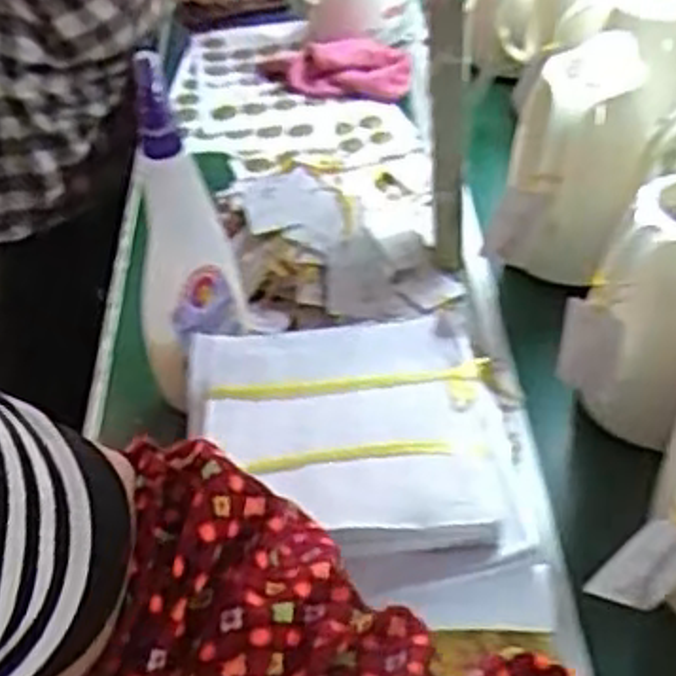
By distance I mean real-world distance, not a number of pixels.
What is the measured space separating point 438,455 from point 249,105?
59.5cm

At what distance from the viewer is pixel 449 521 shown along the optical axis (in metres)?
0.661

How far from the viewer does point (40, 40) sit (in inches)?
50.01

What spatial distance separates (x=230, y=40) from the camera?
1.213m

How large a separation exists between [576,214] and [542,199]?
4.0cm

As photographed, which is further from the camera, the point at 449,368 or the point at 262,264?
the point at 262,264

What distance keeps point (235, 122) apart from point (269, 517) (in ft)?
2.769

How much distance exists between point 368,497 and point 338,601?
1.011 ft

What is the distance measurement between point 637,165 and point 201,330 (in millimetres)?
391

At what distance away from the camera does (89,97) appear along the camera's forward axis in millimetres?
1313

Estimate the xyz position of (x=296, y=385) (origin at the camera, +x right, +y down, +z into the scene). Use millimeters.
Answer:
(-30, 34, 789)

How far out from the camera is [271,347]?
2.726ft

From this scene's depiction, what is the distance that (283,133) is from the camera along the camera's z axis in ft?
3.748

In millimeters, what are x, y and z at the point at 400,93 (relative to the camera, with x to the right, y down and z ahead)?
(66, -257, 1134)

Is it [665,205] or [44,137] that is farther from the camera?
[44,137]

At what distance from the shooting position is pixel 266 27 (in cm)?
119.0

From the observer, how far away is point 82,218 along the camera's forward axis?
1445 mm

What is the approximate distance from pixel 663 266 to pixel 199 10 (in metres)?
0.663

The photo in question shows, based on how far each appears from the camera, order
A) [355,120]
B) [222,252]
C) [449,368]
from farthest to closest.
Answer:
[355,120]
[222,252]
[449,368]

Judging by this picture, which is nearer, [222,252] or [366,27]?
[222,252]

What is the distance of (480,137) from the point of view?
1.163 m

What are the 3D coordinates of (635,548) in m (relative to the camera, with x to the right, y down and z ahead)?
(0.180, 0.128, 0.653)

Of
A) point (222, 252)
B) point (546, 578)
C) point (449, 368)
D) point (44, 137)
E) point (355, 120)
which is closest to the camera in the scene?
point (546, 578)
